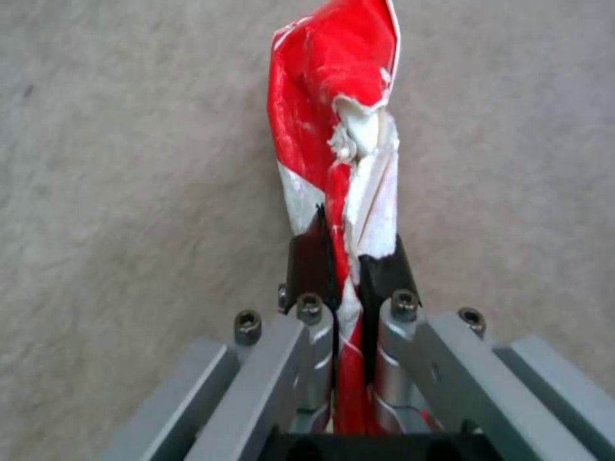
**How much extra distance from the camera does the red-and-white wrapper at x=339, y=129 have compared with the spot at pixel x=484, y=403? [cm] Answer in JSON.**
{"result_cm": 5.1}

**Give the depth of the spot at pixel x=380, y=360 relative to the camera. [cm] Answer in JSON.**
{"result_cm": 9.5}

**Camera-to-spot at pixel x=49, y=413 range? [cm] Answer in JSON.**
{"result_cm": 10.5}

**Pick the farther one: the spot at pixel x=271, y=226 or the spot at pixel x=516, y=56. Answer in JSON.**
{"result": "spot at pixel x=516, y=56"}

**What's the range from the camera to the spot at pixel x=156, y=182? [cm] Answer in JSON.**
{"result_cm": 13.4}

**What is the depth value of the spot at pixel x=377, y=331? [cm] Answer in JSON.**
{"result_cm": 9.9}

